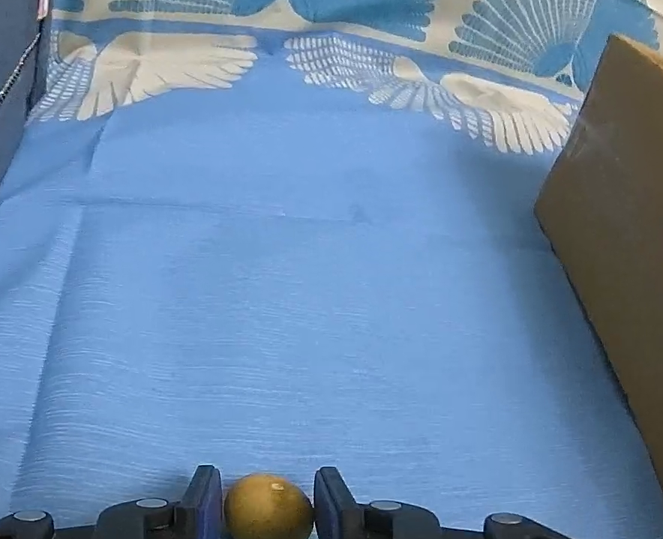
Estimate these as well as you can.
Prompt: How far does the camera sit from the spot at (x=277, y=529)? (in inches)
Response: about 5.3 in

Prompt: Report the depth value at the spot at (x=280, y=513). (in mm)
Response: about 137 mm

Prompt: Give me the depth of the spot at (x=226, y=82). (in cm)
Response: about 40.6 cm

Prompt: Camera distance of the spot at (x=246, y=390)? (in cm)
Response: about 20.3 cm

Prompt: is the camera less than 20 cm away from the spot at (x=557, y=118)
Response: no

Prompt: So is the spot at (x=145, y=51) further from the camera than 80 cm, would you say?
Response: no

